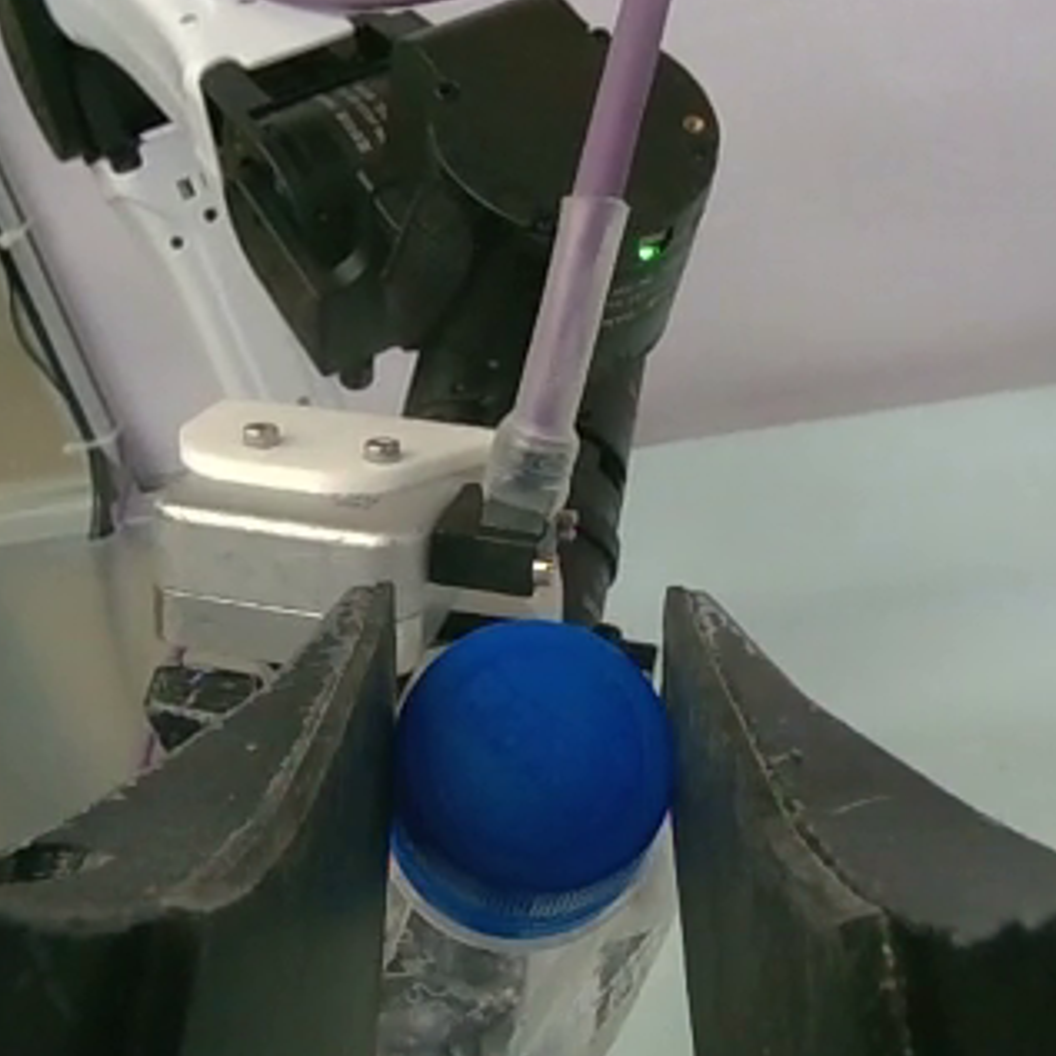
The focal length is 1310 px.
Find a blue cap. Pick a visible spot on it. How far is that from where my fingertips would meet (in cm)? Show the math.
Where the fingertips would meet: pixel (537, 608), depth ≈ 14.9 cm
Blue cap: pixel (537, 744), depth ≈ 13.0 cm
Ahead = object depth − fingertip depth = 13.0 − 14.9 = -1.9 cm
Right of the fingertips ≈ 0.0 cm
Down from the fingertips ≈ 1.1 cm
Straight-line distance = √(ahead² + right² + down²) = √((-1.9)² + 0.0² + 1.1²) = 2.2 cm
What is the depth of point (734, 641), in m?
0.118
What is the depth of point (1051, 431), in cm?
82.1
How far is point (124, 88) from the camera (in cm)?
49.1
